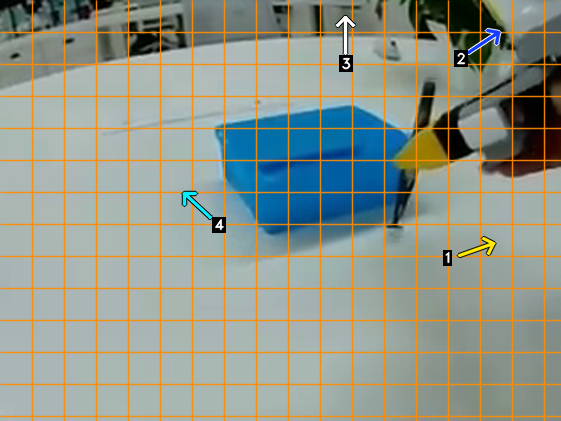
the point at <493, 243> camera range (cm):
31
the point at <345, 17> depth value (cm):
302
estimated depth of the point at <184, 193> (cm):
36
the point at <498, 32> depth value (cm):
57
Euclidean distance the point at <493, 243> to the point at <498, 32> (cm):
47
